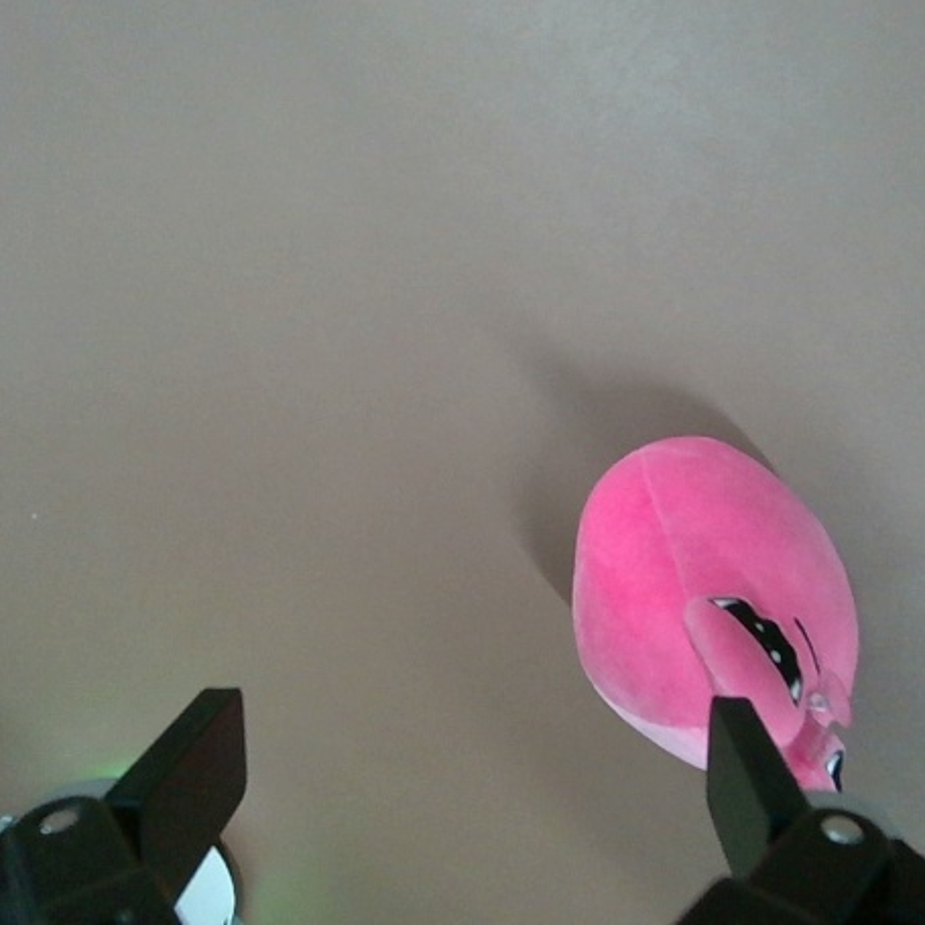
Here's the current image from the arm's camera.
side-to-side offset of the pink toy from fingertips
[meters] Roughly is fine. Reply in plain English. -> Something like 0.09m right.
